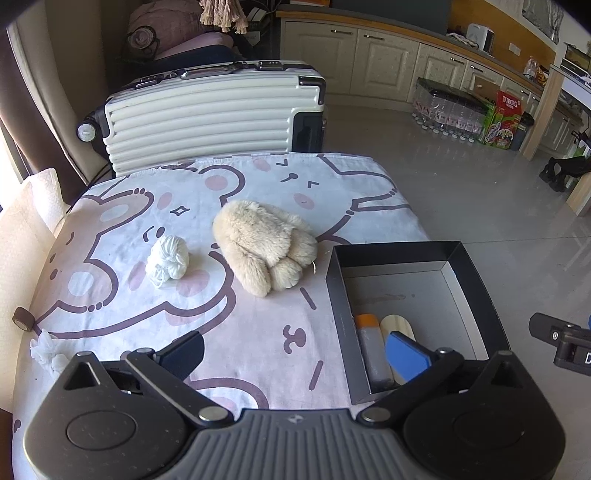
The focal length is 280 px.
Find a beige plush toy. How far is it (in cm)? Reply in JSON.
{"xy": [266, 245], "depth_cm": 34.0}
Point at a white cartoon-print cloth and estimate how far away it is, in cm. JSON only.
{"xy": [221, 177], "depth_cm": 51.7}
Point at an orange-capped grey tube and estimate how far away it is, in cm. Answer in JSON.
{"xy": [371, 343], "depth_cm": 28.6}
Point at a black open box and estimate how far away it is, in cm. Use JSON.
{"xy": [476, 280], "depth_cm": 32.0}
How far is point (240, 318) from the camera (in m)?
0.34
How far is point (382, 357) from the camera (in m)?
0.28
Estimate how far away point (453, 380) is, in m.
0.08
